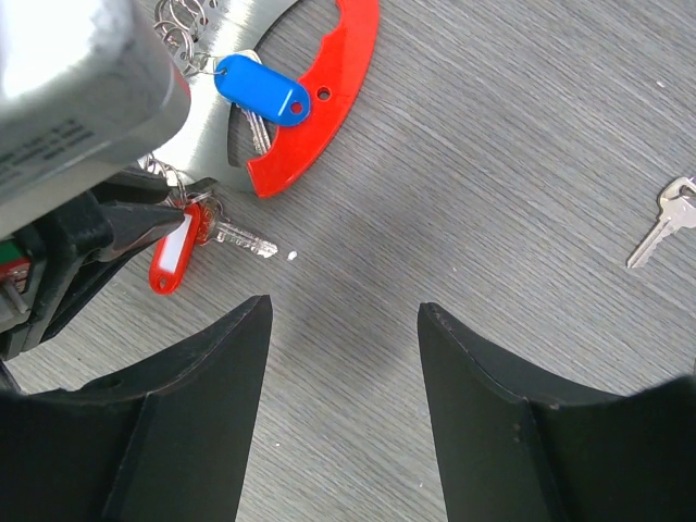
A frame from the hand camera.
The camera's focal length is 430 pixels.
Relative to the jaws, the side-to-side position of the red-tagged key at 172,255 is eight centimetres left.
The straight-line distance between the gripper tips and the silver key at 678,212 is nineteen centimetres.
Measured at the fingertips, my distance to the red curved grip at 334,76 is twelve centimetres.
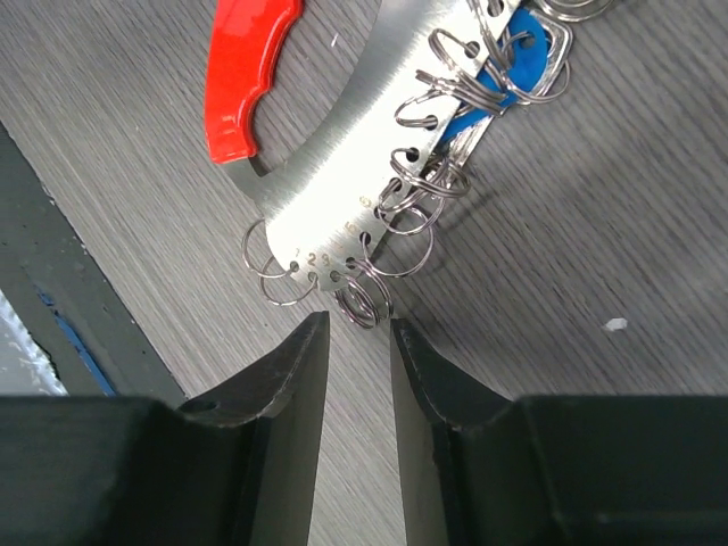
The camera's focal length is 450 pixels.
Relative to the jaws, the side-to-side position of the blue tag is four centimetres right.
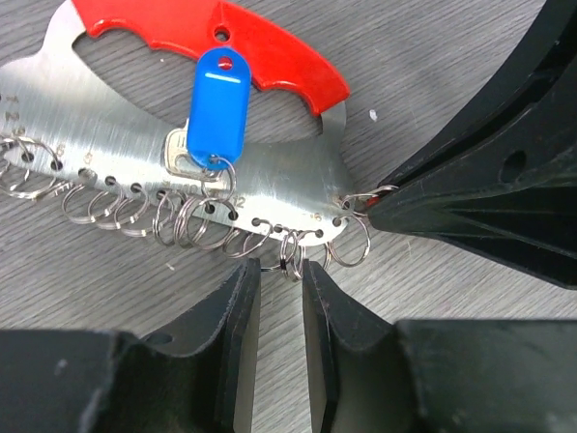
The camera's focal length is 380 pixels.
Relative to the jaws, the side-to-side position of the red curved grip is four centimetres left.
